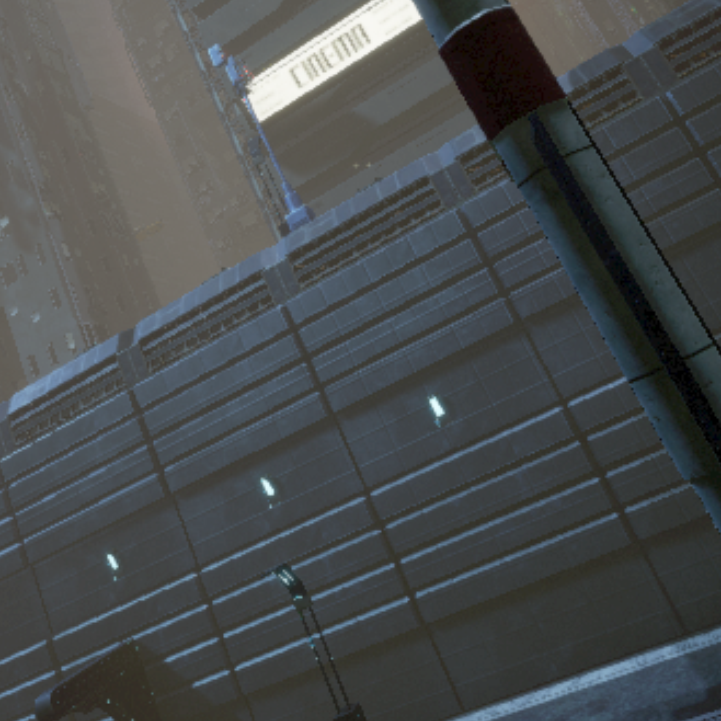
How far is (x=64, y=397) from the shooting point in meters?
24.5

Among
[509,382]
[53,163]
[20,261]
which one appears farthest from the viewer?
[53,163]

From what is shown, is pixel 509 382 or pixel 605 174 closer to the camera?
pixel 605 174

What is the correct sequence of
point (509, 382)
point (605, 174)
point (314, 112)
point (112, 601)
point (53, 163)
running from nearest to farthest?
point (605, 174) < point (509, 382) < point (112, 601) < point (314, 112) < point (53, 163)

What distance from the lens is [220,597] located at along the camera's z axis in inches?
878

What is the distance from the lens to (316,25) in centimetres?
3273

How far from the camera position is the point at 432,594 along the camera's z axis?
787 inches

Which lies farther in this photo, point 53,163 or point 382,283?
point 53,163

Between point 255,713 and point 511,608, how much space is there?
8240mm

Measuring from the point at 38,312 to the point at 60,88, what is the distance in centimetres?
2000

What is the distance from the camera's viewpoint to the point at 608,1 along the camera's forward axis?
48.3 metres

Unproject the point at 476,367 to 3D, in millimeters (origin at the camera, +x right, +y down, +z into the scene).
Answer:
(3155, 15, 19557)

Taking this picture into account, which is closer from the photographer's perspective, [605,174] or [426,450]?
[605,174]

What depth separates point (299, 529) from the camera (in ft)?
69.4

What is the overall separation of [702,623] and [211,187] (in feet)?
190

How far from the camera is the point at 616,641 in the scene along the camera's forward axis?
61.6 feet

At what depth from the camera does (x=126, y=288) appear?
1858 inches

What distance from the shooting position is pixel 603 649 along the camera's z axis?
18878mm

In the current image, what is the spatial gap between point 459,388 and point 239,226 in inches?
1882

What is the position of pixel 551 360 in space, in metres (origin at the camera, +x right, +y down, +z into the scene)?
(5.02, -0.16, 18.91)

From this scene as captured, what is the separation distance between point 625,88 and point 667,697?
14.3m

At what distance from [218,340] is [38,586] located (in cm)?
1053

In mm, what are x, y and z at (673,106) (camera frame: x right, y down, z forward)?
(8092, -6643, 17490)
